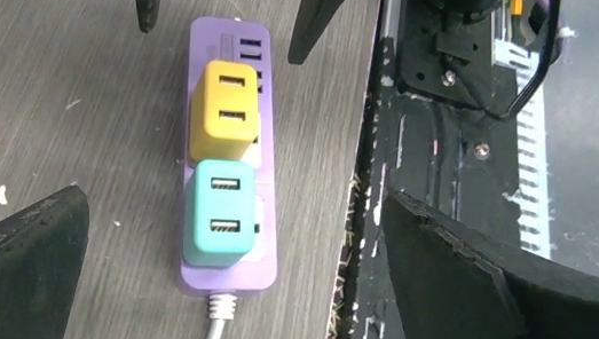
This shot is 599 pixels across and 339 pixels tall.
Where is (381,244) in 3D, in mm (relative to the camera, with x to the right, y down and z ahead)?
(48, 44, 308)

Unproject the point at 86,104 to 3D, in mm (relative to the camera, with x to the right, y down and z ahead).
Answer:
(-126, -38, 278)

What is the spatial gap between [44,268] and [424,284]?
8.9 centimetres

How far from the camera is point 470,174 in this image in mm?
340

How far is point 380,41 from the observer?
36.4 centimetres

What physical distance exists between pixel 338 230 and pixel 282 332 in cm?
6.8

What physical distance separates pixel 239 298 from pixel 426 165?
15.1cm

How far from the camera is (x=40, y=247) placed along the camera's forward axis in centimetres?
10.9

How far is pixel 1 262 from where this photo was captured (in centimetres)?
9.0

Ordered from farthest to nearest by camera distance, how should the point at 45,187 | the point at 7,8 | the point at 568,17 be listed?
1. the point at 568,17
2. the point at 7,8
3. the point at 45,187

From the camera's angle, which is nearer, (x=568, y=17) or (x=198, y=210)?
(x=198, y=210)

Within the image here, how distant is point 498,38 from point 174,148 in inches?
10.62

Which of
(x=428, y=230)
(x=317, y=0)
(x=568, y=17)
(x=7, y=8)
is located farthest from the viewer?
(x=568, y=17)

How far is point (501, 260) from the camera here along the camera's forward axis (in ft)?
0.315

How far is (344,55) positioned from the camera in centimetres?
34.7

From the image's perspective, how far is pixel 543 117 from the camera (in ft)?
1.246

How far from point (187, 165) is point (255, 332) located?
0.097 metres

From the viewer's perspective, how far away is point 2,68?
0.882 feet

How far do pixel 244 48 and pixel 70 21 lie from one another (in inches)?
4.46

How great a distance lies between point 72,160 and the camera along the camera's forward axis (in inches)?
10.44

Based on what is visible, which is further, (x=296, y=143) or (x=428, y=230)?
(x=296, y=143)

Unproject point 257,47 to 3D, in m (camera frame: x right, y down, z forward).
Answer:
(-0.026, -0.073, 0.291)
